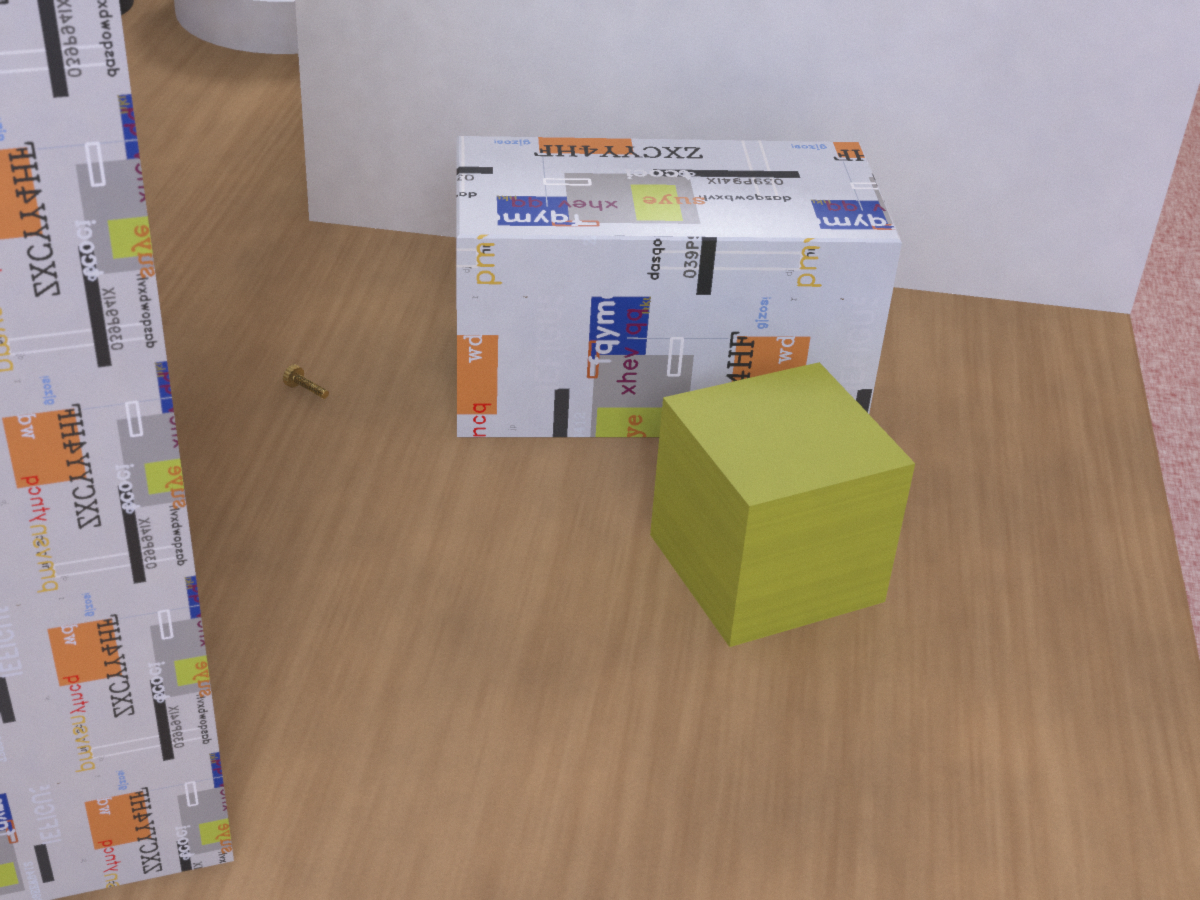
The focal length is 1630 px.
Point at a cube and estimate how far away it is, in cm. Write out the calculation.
Location: (778, 501)
Edges: (754, 377), (810, 623)
Apparent span = √((810 - 754)² + (623 - 377)²) = 252 px
Physical span ≈ 6.9 cm
Distance = focal length × physical span / apparent span = 1630 × 6.9 / 252 = 44.6 cm
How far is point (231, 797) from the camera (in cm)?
38.7
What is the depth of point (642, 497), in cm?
48.4
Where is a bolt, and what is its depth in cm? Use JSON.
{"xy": [298, 378], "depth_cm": 51.5}
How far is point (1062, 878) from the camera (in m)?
0.381
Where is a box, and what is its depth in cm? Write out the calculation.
Location: (659, 275)
Edges: (457, 287), (893, 287)
Apparent span = 893 - 457 = 436 px
Physical span ≈ 12.8 cm
Distance = focal length × physical span / apparent span = 1630 × 12.8 / 436 = 47.9 cm
